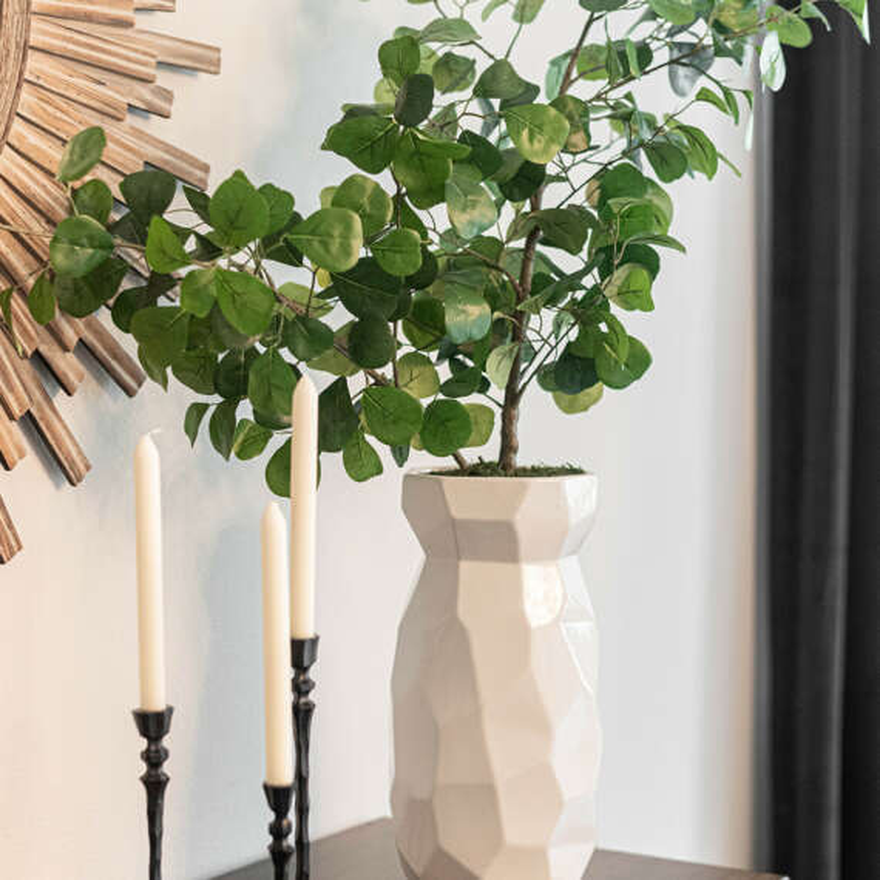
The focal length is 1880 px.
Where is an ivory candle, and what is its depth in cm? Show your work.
Position in the image: (275, 649)
Edge pixels: (272, 504), (278, 785)
Span in the image = √((278 - 272)² + (785 - 504)²) = 281 px
Actual span ≈ 21.7 cm
Distance = focal length · actual span / span in the image = 1880 · 21.7 / 281 = 145.2 cm
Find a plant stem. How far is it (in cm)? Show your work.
Position in the image: (524, 295)
Edge pixels: (502, 468), (592, 14)
Span in the image = √((592 - 502)² + (468 - 14)²) = 463 px
Actual span ≈ 45.2 cm
Distance = focal length · actual span / span in the image = 1880 · 45.2 / 463 = 183.5 cm
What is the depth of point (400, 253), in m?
1.608
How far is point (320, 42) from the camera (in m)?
2.111
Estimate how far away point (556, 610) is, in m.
1.780
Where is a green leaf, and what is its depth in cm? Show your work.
Position in the image: (420, 172)
Edge pixels: (405, 136), (436, 203)
Span in the image = √((436 - 405)² + (203 - 136)²) = 74 px
Actual span ≈ 6.2 cm
Distance = focal length · actual span / span in the image = 1880 · 6.2 / 74 = 157.5 cm
